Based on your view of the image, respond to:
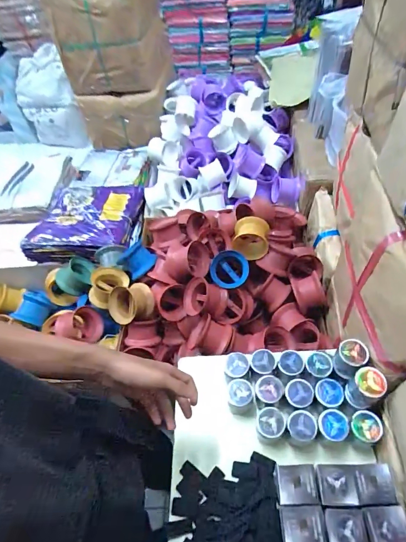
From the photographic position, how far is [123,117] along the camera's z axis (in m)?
1.598

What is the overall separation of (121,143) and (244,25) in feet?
4.641

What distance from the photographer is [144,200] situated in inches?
53.59

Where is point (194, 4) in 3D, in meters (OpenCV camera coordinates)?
(-0.055, -1.860, 2.280)

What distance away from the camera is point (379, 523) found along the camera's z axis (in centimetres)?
50.5

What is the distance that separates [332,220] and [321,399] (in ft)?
2.163

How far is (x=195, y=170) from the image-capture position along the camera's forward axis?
1.385m

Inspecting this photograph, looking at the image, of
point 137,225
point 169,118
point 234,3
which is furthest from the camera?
point 234,3

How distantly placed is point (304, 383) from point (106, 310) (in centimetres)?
61.9

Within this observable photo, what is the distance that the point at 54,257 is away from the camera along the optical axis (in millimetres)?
1224

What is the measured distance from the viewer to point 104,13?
4.803 ft

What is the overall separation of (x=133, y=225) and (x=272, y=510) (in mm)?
1001

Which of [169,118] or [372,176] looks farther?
[169,118]

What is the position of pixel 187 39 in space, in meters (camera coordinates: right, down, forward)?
(-0.105, -1.683, 2.380)

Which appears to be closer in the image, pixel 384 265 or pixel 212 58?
pixel 384 265

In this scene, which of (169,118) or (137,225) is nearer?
(137,225)

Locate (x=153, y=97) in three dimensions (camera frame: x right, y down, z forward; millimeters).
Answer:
(-229, -815, 1551)

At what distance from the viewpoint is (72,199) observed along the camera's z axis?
1364 millimetres

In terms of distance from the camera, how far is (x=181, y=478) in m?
0.628

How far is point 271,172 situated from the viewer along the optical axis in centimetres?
128.1

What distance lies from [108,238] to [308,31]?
2.246 metres

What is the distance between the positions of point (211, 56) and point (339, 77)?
1791 mm

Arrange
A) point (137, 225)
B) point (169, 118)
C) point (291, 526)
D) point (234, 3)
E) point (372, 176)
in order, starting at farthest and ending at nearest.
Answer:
point (234, 3) → point (169, 118) → point (137, 225) → point (372, 176) → point (291, 526)
